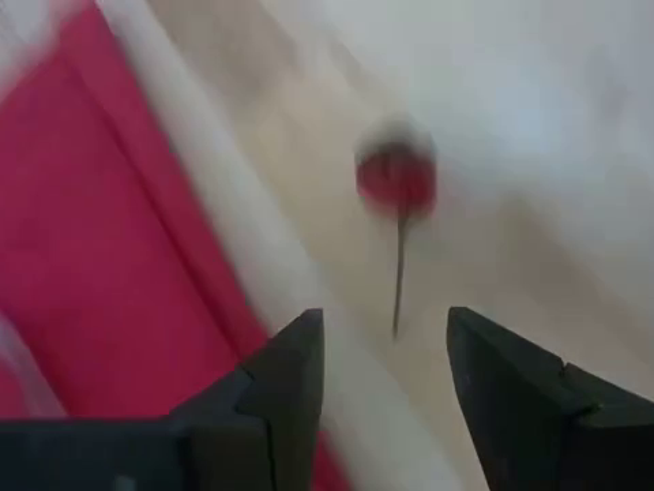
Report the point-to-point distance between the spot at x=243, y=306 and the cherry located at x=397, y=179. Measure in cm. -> 6.0
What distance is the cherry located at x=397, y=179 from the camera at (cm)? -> 11.9
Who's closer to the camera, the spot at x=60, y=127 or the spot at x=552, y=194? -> spot at x=552, y=194
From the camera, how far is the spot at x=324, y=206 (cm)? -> 13.7
